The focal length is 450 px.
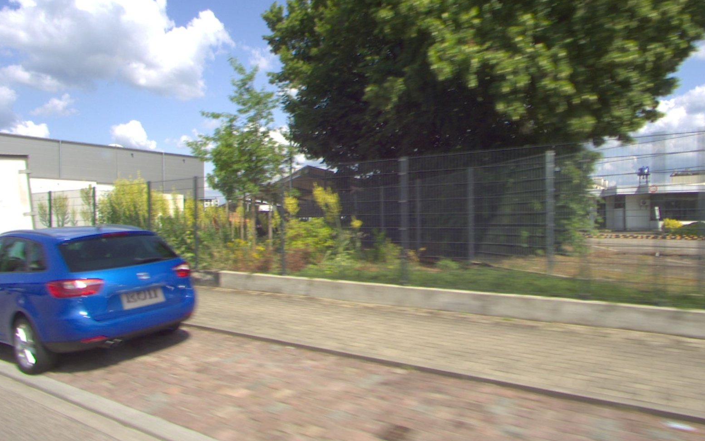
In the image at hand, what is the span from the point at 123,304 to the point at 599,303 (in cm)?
532

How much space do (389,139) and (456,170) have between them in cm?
607

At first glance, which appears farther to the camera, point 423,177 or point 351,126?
point 351,126

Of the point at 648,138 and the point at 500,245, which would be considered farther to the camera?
the point at 500,245

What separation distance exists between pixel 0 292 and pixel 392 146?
14.8 m

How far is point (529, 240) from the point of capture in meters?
11.7

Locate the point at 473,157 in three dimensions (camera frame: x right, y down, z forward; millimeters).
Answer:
(3148, -1571, 11336)

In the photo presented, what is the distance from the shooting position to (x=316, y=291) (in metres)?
7.59

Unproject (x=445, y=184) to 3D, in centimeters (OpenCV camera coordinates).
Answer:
(245, -92, 1153)

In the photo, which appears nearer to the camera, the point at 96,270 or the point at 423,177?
the point at 96,270

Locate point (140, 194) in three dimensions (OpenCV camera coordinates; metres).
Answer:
(-6.03, -0.71, 13.19)

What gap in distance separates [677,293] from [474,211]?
6.07m

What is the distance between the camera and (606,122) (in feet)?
33.7

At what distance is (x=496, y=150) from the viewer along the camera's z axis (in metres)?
12.1

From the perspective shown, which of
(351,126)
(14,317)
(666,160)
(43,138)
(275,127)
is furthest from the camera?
(43,138)

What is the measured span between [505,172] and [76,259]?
9144 millimetres

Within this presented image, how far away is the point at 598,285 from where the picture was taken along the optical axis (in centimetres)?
616

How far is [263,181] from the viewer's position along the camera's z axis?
43.1 feet

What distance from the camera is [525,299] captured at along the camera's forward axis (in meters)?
5.55

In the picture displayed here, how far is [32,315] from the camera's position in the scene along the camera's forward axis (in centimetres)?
464

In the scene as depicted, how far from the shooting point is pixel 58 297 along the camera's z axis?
4590mm

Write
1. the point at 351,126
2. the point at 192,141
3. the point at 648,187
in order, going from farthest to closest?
the point at 648,187 > the point at 351,126 > the point at 192,141

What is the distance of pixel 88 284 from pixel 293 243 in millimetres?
6406
